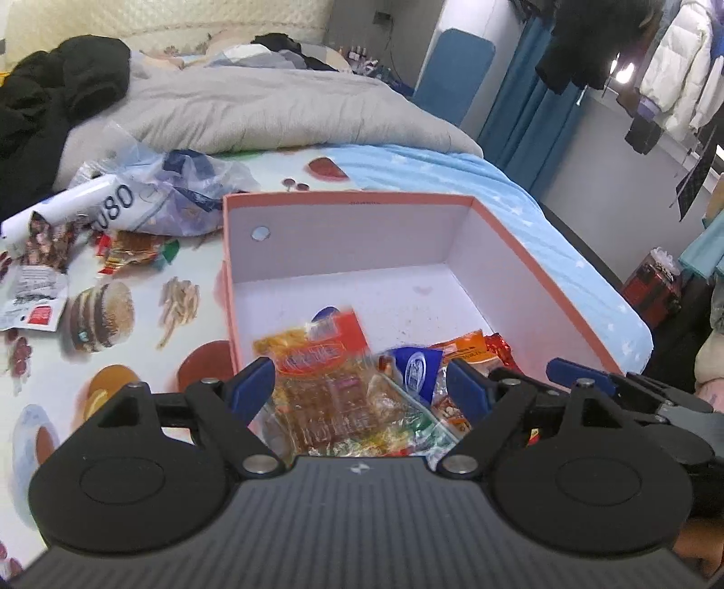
Weighing the point at (180, 475) against the point at (457, 205) for camera distance, the nearer is the point at (180, 475).
The z-distance from the camera to the point at (534, 125) is one hundred seventy-six centimetres.
Between the point at (188, 49) and the point at (534, 125), the distance is two hundred three centimetres.
In camera coordinates, the point at (617, 231) has a depth of one hundred sixty-two centimetres.
